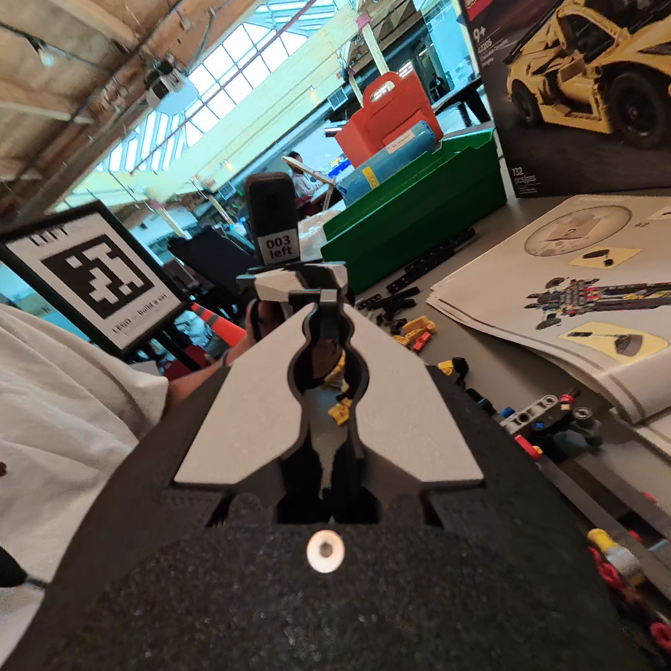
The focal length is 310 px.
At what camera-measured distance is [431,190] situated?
1.453 ft

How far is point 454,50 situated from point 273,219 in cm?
640.9

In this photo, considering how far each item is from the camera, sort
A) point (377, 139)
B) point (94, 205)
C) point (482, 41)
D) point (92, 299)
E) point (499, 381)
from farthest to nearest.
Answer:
point (377, 139) > point (94, 205) > point (92, 299) > point (482, 41) > point (499, 381)

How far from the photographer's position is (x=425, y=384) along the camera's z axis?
89 mm

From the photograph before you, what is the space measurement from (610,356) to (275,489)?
0.19 metres

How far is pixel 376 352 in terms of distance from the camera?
10.2 centimetres

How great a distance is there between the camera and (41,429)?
0.27m

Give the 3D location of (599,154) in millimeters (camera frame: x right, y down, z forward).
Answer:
(268, -183, 319)

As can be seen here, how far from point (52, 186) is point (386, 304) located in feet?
21.81

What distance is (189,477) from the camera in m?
0.06

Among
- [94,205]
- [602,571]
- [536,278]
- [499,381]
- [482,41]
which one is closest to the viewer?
[602,571]

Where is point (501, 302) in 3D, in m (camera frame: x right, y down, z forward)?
(0.155, -0.030, 0.291)

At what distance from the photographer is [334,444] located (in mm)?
279

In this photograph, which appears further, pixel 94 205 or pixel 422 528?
pixel 94 205

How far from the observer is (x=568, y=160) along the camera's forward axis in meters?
0.35

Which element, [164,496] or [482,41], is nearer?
[164,496]

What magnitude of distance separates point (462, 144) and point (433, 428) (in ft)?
1.95

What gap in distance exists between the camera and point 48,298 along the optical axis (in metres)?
0.57

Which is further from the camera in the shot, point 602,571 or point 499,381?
point 499,381

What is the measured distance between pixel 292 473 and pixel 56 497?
303mm

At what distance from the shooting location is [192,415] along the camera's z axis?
7.8 cm

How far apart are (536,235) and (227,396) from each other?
0.39m

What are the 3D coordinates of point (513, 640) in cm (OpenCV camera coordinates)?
(2.4, 4.1, 4.1)
